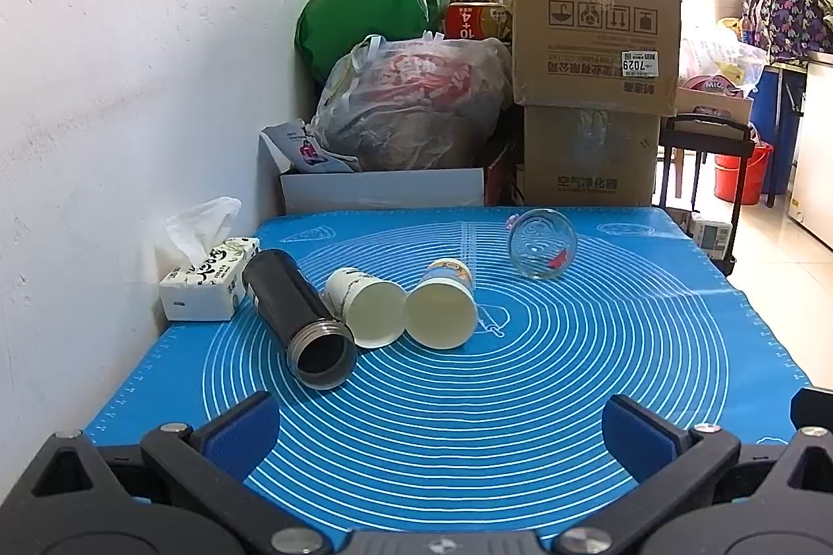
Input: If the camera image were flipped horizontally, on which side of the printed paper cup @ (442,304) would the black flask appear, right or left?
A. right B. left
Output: A. right
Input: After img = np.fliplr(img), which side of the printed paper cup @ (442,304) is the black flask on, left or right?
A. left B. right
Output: B. right
